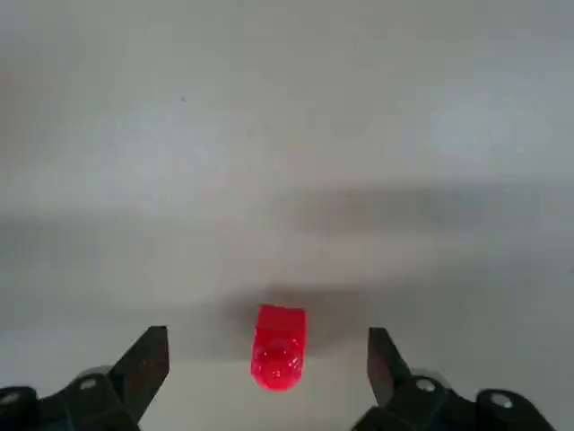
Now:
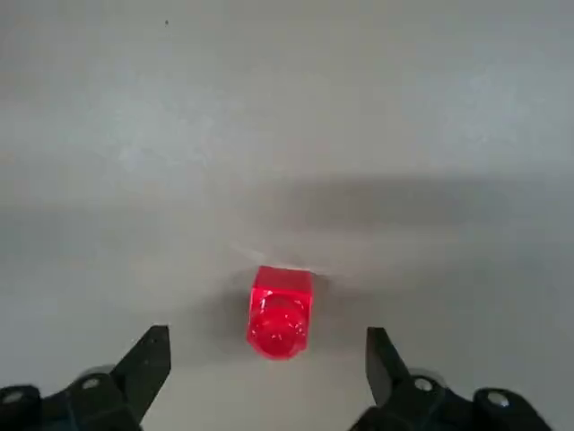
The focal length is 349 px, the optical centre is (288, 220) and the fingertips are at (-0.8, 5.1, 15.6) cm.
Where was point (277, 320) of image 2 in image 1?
[276, 358]
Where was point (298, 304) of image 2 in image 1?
[294, 342]
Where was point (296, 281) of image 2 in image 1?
[293, 319]
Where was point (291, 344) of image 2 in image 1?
[289, 378]
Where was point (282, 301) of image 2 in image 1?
[280, 340]
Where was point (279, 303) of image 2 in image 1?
[278, 342]
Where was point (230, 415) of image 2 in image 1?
out of view
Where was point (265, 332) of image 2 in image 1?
[265, 369]
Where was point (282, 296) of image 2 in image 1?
[281, 335]
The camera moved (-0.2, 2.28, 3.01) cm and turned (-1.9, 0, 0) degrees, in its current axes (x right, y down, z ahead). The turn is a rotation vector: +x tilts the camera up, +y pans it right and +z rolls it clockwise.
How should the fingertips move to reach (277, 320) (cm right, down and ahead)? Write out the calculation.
Same point in image 1: (276, 358)
Lens distortion: small
With the camera's turn undone = (276, 358) rotated by (1.9, 0, 0) degrees = (276, 345)
Parallax in y = 345 - 320 = 25 px
Pixels from centre = 345 - 220 = 125 px
Depth = (focal length * move down - pixels from centre * move ahead) / parallax = (349 * 2.28 - 125 * 3.01) / 25 = (795.72 - 376.25) / 25 = 419.47 / 25 = 16.8 cm
Right of the camera = (x - centre x) * depth / focal length = (277 - 288) * 16.8 / 349 = -0.5 cm
Down from the camera = (y - centre y) * depth / focal length = (320 - 220) * 16.8 / 349 = 4.8 cm
Offset = (right, down, depth) - fingertips = (-0.5, 4.8, 16.8) - (-0.8, 5.1, 15.6) = (0.3, -0.3, 1.2) cm
Between the fingers? maybe
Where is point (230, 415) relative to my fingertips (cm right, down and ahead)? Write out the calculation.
Same point in image 1: out of view, so can't triangulate
Depth ≈ 21.8 cm
Right of the camera = (x - centre x) * depth / focal length = (230 - 288) * 21.8 / 349 = -3.6 cm
Down from the camera = (y - centre y) * depth / focal length = (415 - 220) * 21.8 / 349 = 12.2 cm
Offset = (right, down, depth) - fingertips = (-3.6, 12.2, 21.8) - (-0.8, 5.1, 15.6) = (-2.8, 7.1, 6.2) cm
Between the fingers? no
